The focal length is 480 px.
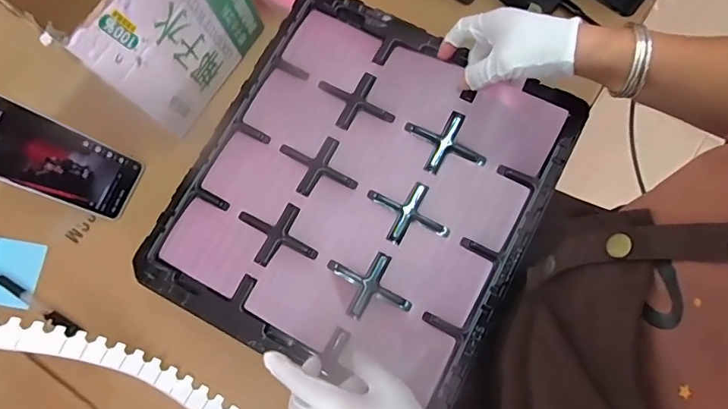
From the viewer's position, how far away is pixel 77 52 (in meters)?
0.41

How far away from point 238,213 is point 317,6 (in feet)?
0.81

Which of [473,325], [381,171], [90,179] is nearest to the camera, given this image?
[473,325]

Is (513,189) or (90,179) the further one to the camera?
(90,179)

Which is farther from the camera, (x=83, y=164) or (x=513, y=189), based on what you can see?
(x=83, y=164)

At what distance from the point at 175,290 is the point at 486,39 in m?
0.39

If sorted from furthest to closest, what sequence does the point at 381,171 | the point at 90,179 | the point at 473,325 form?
the point at 90,179, the point at 381,171, the point at 473,325

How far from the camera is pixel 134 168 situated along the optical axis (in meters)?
0.58

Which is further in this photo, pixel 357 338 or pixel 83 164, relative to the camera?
pixel 83 164

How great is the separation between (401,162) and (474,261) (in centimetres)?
12.6

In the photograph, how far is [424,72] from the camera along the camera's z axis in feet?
1.64

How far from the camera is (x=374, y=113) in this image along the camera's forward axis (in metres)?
0.51

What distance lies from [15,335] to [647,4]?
80.1cm

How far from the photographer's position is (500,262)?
1.521ft

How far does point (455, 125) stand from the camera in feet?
1.61

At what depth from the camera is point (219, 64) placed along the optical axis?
0.59 meters

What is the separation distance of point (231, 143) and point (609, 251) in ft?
1.23

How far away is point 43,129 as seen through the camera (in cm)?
50.9

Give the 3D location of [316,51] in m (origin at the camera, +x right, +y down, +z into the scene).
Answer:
(-0.053, -0.171, 0.532)

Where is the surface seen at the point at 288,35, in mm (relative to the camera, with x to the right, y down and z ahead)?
(-84, -187, 530)

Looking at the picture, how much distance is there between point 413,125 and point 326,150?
0.311ft

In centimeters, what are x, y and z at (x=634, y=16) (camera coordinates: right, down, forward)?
(34.9, -24.3, 60.8)

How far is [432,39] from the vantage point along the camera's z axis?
1.677ft
